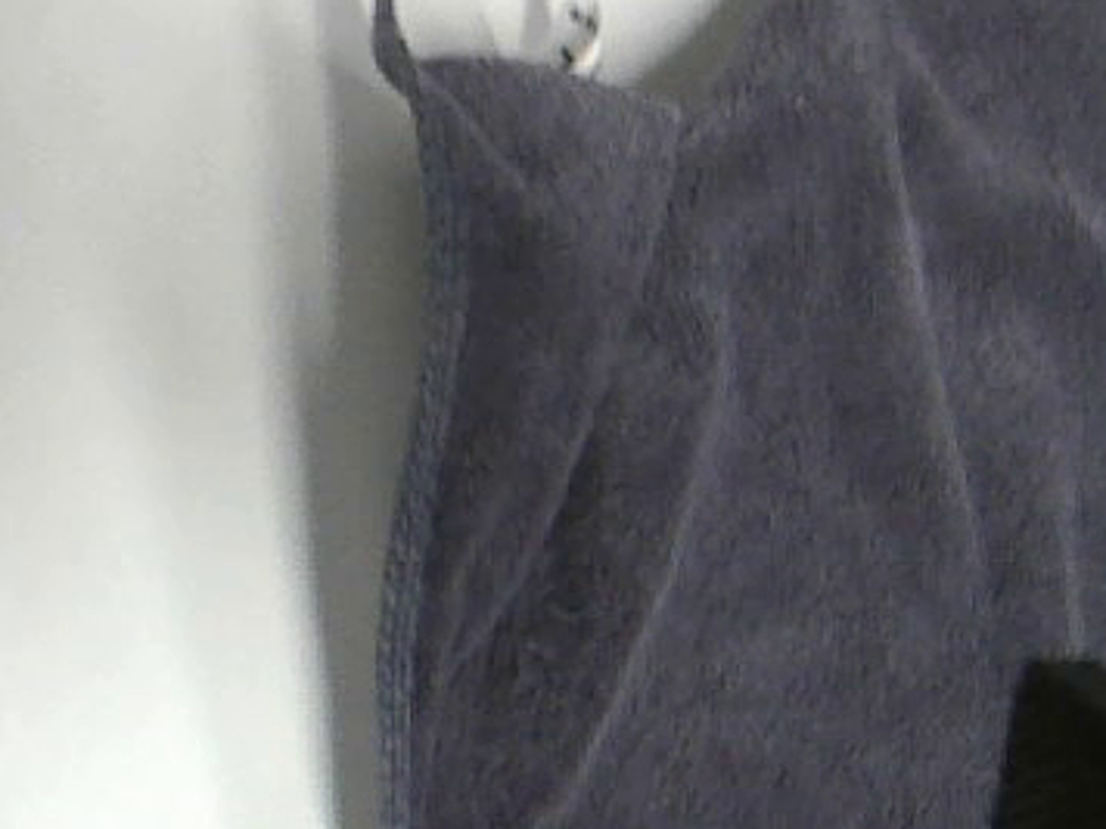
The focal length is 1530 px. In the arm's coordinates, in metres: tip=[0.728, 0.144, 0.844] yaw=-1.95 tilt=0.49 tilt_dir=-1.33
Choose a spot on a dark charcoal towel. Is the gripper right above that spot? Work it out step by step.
Dark charcoal towel: at (1017, 330)
Spot straight below the gripper: (133, 522)
Offset right in the picture ≈ 0.169 m
Offset up in the picture ≈ 0.027 m
Picture right, in the arm's axes = (cos(yaw), sin(yaw)) = (cos(-1.95), sin(-1.95)) = (-0.370, -0.929)
Picture up, in the arm's axes = (-sin(yaw), cos(yaw)) = (0.929, -0.370)
Move = offset right × picture right + offset up × picture up = 0.169 × (-0.370, -0.929) + 0.027 × (0.929, -0.370) = (-0.037, -0.167) m
New position = tip + move = (0.728, 0.144) + (-0.037, -0.167) = (0.691, -0.023) m
Distance to move = √((-0.037)² + (-0.167)²) = 0.171 m
Lined up (within 0.02 m)? 0.171 ≥ 0.02, so no
